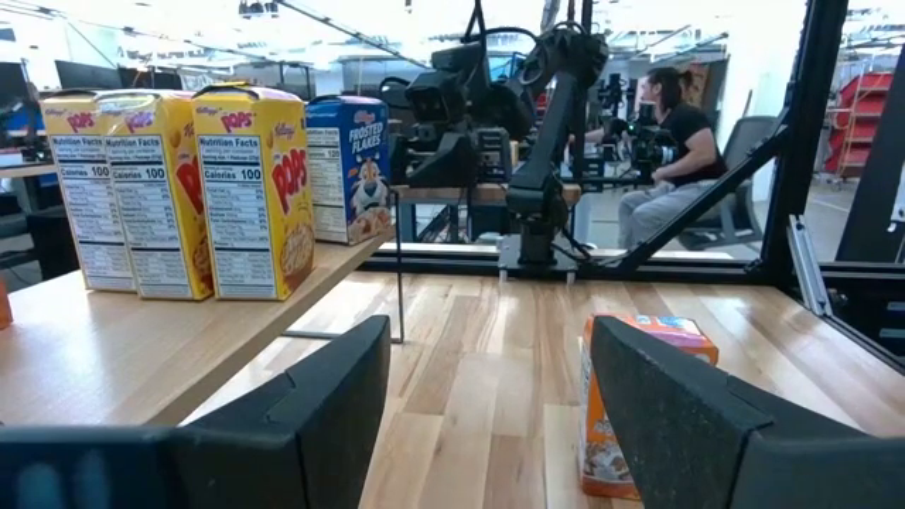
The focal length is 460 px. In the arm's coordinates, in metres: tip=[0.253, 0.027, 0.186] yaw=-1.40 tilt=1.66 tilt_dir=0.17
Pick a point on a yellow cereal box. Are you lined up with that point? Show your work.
Yellow cereal box: pixel (146, 115)
Going straight down, the gripper lands: below the picture
Error right in the picture ~ -0.180 m
Error up in the picture ~ 0.162 m
Picture right, in the arm's axes = (cos(yaw), sin(yaw)) = (cos(-1.40), sin(-1.40)) = (0.170, -0.985)
Picture up, in the arm's axes = (-sin(yaw), cos(yaw)) = (0.985, 0.170)
Move = error right * picture right + error up * picture up = -0.180 * (0.170, -0.985) + 0.162 * (0.985, 0.170) = (0.129, 0.205) m
Target = tip + move = (0.253, 0.027) + (0.129, 0.205) = (0.382, 0.232) m
Distance to move = sqrt(0.129**2 + 0.205**2) = 0.242 m
Lined up (within 0.02 m)? 0.242 >= 0.02, so no
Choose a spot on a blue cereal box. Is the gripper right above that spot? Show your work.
Blue cereal box: pixel (347, 129)
Going straight down, the gripper lands: below the picture
Error right in the picture ~ -0.100 m
Error up in the picture ~ 0.296 m
Picture right, in the arm's axes = (cos(yaw), sin(yaw)) = (cos(-1.40), sin(-1.40)) = (0.170, -0.985)
Picture up, in the arm's axes = (-sin(yaw), cos(yaw)) = (0.985, 0.170)
Move = error right * picture right + error up * picture up = -0.100 * (0.170, -0.985) + 0.296 * (0.985, 0.170) = (0.275, 0.149) m
Target = tip + move = (0.253, 0.027) + (0.275, 0.149) = (0.528, 0.176) m
Distance to move = sqrt(0.275**2 + 0.149**2) = 0.313 m
Lined up (within 0.02 m)? 0.313 >= 0.02, so no
